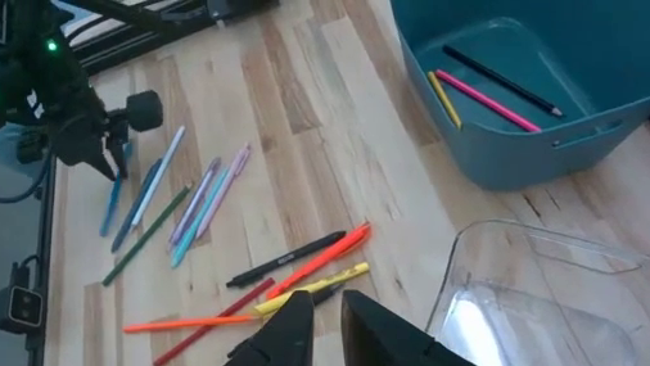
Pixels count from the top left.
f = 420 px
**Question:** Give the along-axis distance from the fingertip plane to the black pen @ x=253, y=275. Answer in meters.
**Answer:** Roughly 0.322m.

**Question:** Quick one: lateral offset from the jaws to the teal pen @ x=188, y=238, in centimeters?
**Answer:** 13.0cm left.

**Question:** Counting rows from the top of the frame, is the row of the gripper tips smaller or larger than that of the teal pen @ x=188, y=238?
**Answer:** Larger.

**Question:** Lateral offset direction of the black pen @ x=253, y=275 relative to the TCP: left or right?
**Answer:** Left.

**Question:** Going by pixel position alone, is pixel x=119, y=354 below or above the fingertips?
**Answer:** Below.

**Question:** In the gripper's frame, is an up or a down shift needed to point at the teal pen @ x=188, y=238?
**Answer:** Down.

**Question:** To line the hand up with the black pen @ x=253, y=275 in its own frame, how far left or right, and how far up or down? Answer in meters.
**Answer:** 0.046m left / 0.150m down.

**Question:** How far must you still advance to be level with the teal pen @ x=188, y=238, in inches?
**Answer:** Roughly 14.9in.

